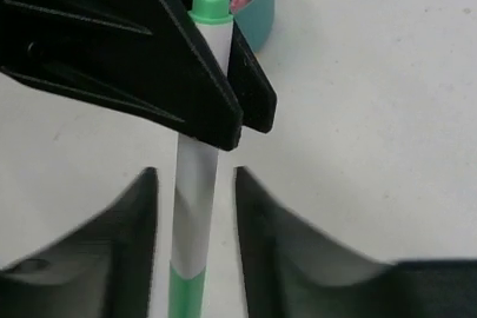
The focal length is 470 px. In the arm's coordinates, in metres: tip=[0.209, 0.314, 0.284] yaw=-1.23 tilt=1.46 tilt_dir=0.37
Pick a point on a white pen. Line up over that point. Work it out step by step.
White pen: at (193, 174)
Where the gripper would land: (195, 166)
Error right in the image ≈ 0.001 m
Error up in the image ≈ -0.008 m
Image right, in the arm's axes = (cos(yaw), sin(yaw)) = (cos(-1.23), sin(-1.23)) = (0.334, -0.942)
Image up, in the arm's axes = (-sin(yaw), cos(yaw)) = (0.942, 0.334)
Move = error right × image right + error up × image up = 0.001 × (0.334, -0.942) + (-0.008) × (0.942, 0.334) = (-0.007, -0.004) m
Goal = tip + move = (0.209, 0.314) + (-0.007, -0.004) = (0.202, 0.310) m
Length of the move = √((-0.007)² + (-0.004)²) = 0.008 m
Lined up before moving (within 0.02 m)? 0.008 < 0.02, so yes
